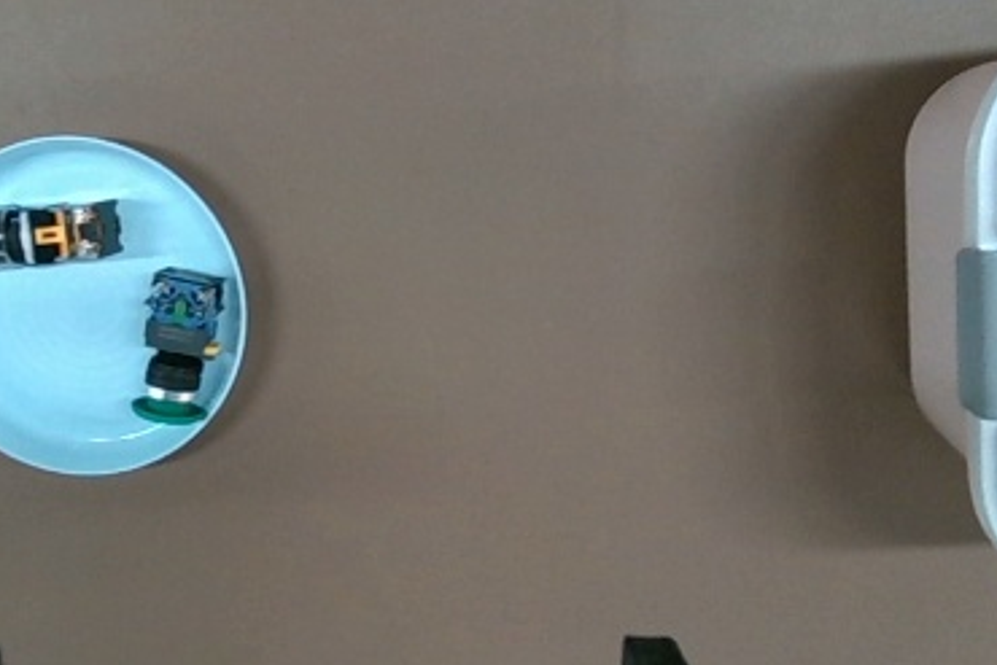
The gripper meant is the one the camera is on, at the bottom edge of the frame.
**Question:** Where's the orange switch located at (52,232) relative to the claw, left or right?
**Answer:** left

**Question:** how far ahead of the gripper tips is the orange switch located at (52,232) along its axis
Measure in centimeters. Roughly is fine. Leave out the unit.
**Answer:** 37

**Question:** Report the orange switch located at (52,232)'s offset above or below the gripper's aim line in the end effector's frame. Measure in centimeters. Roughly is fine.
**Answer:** up by 5

